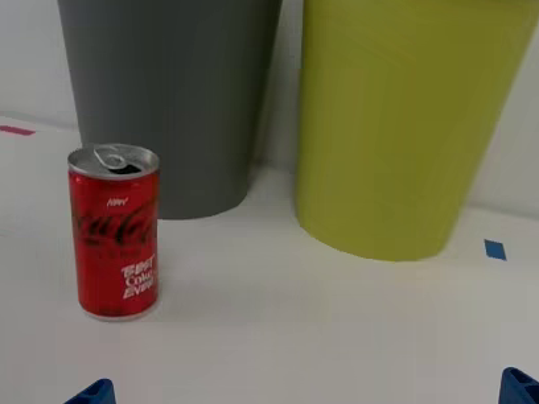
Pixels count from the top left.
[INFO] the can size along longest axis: 0.11 m
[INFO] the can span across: 0.05 m
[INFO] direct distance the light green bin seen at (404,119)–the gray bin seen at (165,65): 0.19 m
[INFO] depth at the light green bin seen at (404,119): 0.40 m
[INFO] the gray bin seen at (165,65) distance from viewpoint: 0.40 m
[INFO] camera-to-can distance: 0.31 m
